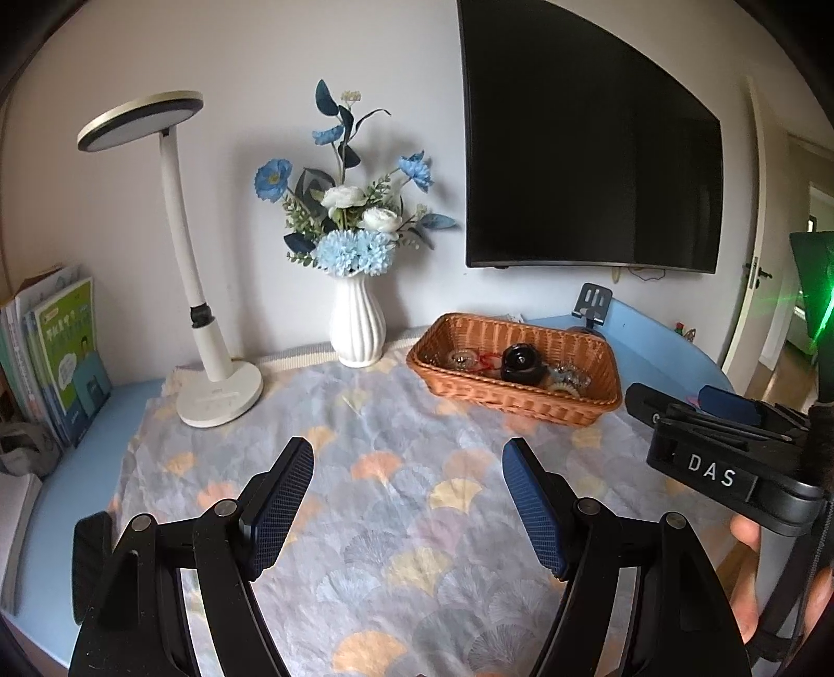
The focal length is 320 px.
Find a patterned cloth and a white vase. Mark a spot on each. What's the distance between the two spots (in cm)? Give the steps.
Patterned cloth: at (406, 569), depth ≈ 24.1 cm
White vase: at (357, 321), depth ≈ 48.2 cm
Offset across the image ≈ 25.6 cm
Depth offset = 48.2 - 24.1 = 24.1 cm
Distance = √(offset across the image² + depth offset²) = √(25.6² + 24.1²) = 35.2 cm
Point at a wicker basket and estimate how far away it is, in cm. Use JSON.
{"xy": [456, 330], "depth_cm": 55.5}
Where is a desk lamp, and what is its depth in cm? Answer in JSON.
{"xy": [224, 391], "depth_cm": 44.9}
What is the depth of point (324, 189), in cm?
41.6
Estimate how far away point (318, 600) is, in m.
0.211
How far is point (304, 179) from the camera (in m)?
0.403
